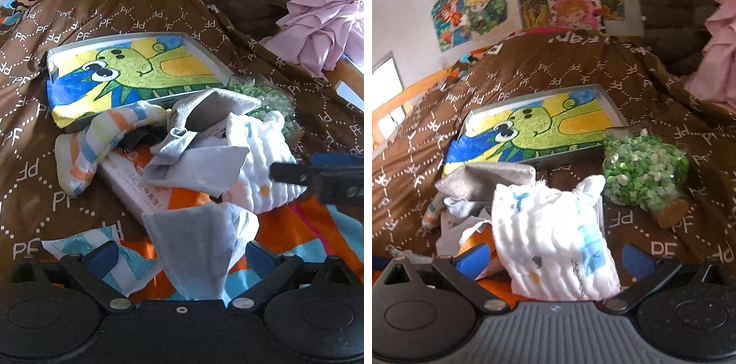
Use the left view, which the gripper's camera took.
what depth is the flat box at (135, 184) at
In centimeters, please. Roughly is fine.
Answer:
21 cm from the camera.
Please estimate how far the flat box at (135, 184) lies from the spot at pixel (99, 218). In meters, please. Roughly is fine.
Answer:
I get 0.05 m.
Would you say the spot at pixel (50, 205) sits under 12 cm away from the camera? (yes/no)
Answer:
No.
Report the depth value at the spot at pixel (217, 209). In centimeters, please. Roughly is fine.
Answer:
Around 13 cm.
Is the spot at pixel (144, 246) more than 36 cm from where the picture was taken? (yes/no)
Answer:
No.
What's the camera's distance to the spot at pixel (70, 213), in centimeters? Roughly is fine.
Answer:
The depth is 20 cm.
